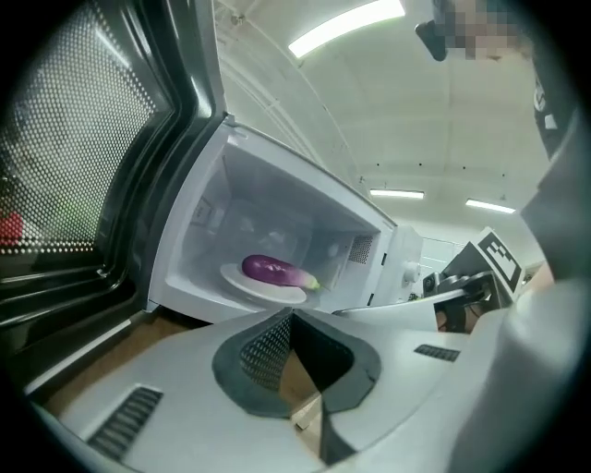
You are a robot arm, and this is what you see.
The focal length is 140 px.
Find the distance between the spot at <372, 178> and the camera. Close to 3416 mm.
Give a pixel on the purple eggplant, and its distance along the optical axis in mm. <272, 270>, 237 mm
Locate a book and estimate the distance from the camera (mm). I can't see the book here.
